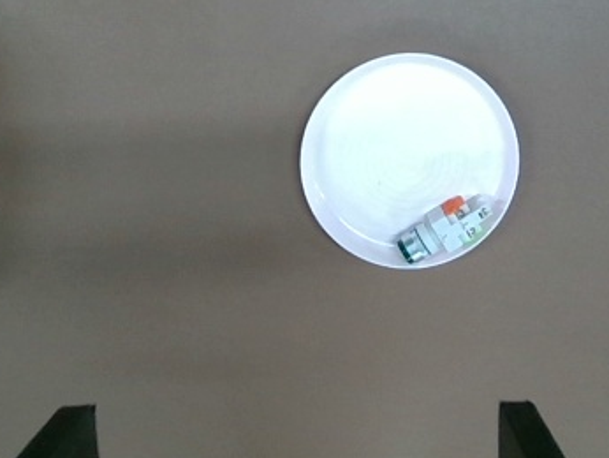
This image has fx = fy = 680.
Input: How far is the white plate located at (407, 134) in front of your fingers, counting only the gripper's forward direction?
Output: Around 0.427 m
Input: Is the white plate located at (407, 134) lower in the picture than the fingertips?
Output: Nope
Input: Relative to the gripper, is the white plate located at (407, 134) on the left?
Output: Nope
